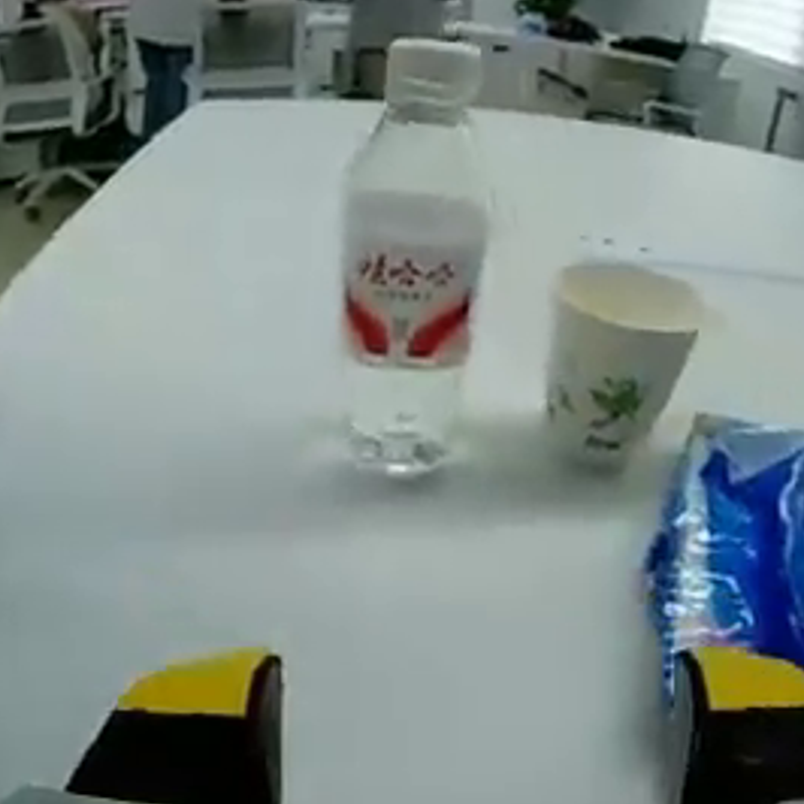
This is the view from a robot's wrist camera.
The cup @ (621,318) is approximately 5.8 centimetres in width.
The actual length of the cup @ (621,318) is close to 9.3 centimetres.
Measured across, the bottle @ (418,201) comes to 4.9 centimetres.
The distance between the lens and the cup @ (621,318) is 26.5 centimetres.
